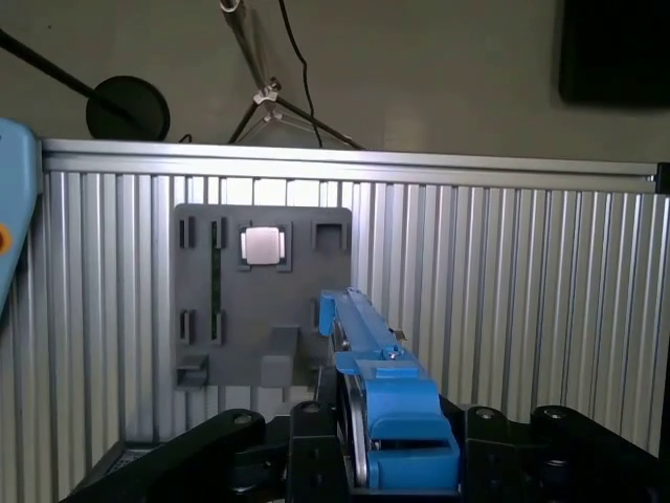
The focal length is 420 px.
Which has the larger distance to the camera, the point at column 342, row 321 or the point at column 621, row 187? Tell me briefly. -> The farther one is the point at column 621, row 187.
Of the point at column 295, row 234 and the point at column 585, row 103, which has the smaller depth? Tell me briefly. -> The point at column 295, row 234 is closest.
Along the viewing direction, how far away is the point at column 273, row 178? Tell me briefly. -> Its depth is about 49.7 centimeters.
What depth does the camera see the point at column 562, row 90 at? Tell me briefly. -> Around 134.9 centimeters.
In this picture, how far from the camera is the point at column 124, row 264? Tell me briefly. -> About 48.5 centimeters from the camera.
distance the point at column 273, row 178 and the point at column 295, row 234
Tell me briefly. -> Roughly 7.2 centimeters.
